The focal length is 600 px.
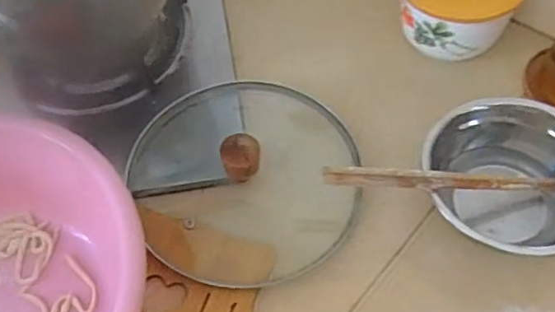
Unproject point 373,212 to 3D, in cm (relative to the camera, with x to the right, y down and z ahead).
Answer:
(8.8, 5.3, 55.3)

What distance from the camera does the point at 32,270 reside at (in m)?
0.53

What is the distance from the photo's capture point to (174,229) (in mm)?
554

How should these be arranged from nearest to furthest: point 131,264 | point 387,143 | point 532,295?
point 131,264 < point 532,295 < point 387,143

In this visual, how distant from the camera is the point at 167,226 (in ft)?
1.83

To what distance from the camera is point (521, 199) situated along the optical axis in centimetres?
56.2

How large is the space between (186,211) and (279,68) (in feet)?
0.67

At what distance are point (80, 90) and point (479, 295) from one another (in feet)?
1.44

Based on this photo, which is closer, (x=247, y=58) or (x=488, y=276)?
(x=488, y=276)

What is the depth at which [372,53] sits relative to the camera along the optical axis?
0.68 metres

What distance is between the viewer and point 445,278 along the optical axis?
0.52m

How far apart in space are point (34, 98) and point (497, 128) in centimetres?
44.3

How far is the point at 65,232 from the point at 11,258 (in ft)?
0.17

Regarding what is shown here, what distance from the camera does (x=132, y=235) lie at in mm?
426

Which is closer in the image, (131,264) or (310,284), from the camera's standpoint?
(131,264)

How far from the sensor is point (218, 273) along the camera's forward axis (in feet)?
1.72

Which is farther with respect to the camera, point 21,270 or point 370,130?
point 370,130

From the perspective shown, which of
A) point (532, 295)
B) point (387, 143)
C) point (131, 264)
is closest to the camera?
point (131, 264)

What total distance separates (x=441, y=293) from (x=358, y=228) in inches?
3.58

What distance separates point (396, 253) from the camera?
1.752 feet

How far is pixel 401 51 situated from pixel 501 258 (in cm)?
26.6

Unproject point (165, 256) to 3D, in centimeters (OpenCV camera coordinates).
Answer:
(-10.2, 9.2, 53.5)

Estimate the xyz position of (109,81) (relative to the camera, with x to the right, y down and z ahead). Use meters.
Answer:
(-0.182, -0.080, 0.640)
